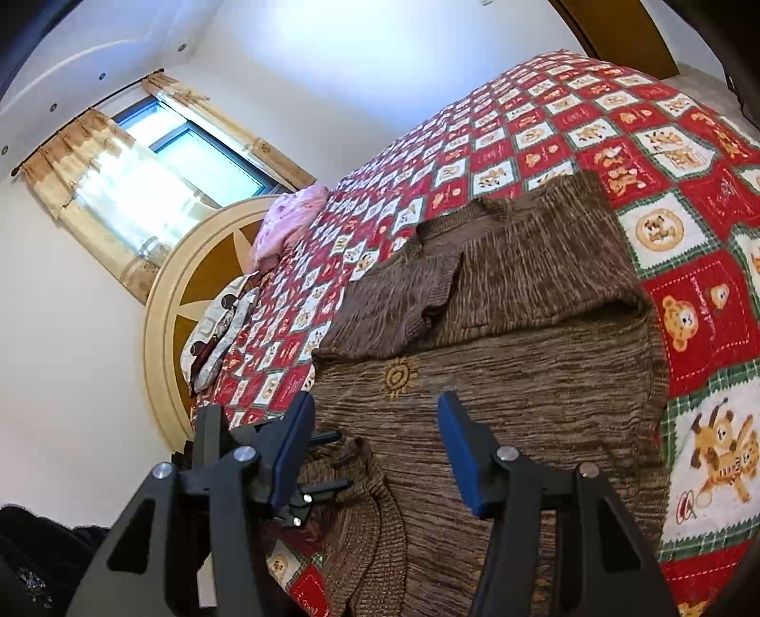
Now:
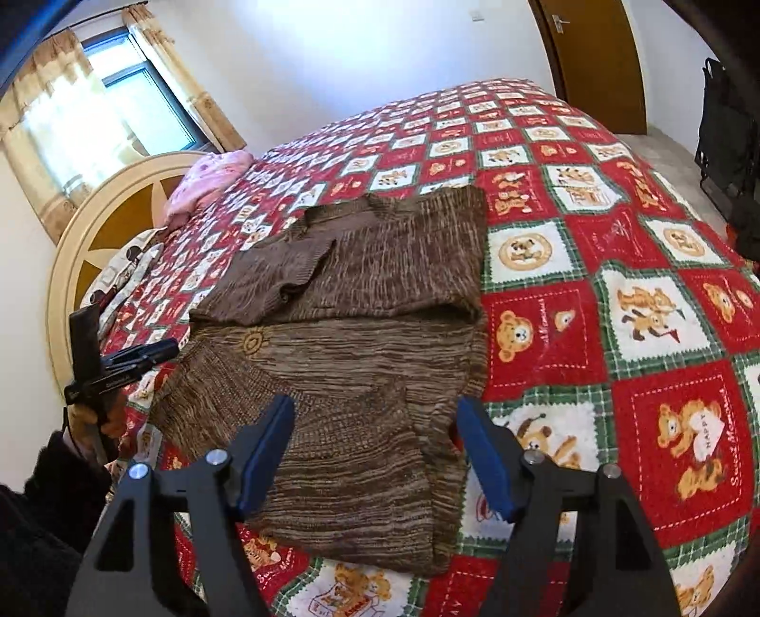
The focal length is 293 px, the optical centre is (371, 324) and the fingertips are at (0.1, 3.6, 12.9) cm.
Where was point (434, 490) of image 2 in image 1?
[637, 502]
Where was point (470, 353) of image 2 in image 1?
[650, 349]
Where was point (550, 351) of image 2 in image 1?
[718, 332]
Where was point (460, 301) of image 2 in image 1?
[627, 295]
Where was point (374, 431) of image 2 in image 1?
[569, 453]
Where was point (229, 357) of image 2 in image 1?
[371, 395]
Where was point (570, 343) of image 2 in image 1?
[732, 319]
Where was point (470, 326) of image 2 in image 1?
[639, 320]
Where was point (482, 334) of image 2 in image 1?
[656, 326]
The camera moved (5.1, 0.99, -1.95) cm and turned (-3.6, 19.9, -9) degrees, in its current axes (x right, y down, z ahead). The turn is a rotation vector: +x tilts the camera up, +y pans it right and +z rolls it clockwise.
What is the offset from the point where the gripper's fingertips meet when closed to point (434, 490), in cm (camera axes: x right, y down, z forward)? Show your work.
Match in image 1: (637, 502)
Lens distortion: too large to triangulate
Estimated depth: about 14.4 cm
Right of the camera: about 3.6 cm
Down from the camera: about 9.4 cm
From the fingertips = (right, down, depth) - fingertips = (3.6, 9.4, 14.4) - (0.1, 3.6, 12.9) = (3.5, 5.8, 1.5) cm
Between the fingers? no
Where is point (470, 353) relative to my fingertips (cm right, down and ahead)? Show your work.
Match in image 1: (650, 349)
Lens distortion: too large to triangulate
Estimated depth: about 19.2 cm
Right of the camera: about 6.8 cm
Down from the camera: about 2.0 cm
From the fingertips = (right, down, depth) - fingertips = (6.8, 2.0, 19.2) - (0.1, 3.6, 12.9) = (6.7, -1.6, 6.3) cm
Between the fingers? no
